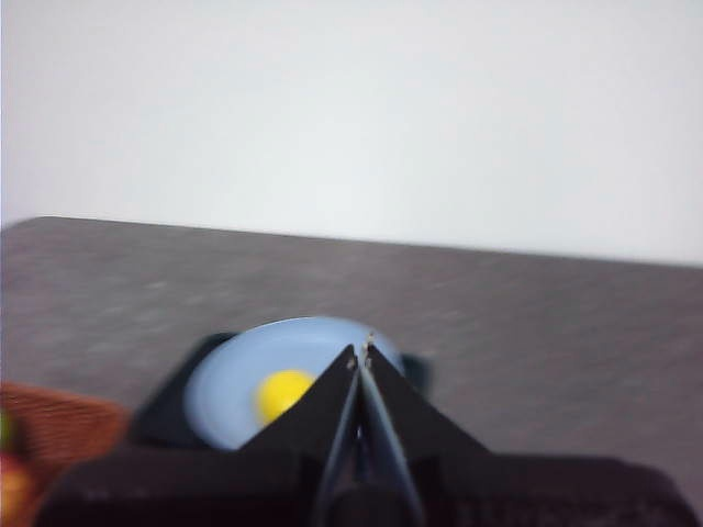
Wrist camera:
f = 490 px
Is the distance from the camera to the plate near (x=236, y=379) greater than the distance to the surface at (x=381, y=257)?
no
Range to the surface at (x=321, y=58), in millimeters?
726
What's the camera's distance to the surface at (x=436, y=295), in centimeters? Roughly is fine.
68
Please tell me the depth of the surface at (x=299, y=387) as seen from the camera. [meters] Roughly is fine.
0.44
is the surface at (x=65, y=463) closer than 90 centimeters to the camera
yes
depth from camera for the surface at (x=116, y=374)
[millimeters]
557
